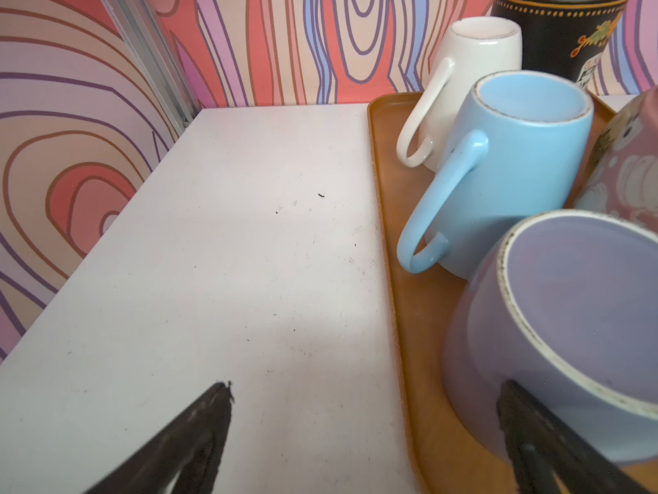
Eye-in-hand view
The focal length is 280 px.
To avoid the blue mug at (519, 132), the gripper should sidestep left.
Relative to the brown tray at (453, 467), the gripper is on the left.
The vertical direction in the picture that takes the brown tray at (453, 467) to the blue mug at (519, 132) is up.
